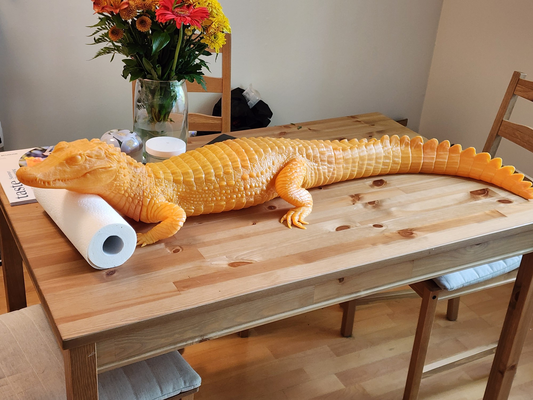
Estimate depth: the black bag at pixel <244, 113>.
3.71 m
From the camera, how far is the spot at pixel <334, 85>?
4.10 m
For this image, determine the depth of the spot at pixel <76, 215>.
1.93 m
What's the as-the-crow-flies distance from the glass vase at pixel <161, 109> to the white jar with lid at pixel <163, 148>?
0.14 m
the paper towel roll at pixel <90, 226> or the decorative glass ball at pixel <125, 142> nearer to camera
The paper towel roll
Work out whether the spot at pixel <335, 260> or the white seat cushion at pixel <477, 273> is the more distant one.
The white seat cushion at pixel <477, 273>
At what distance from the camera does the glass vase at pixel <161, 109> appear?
2.38 m
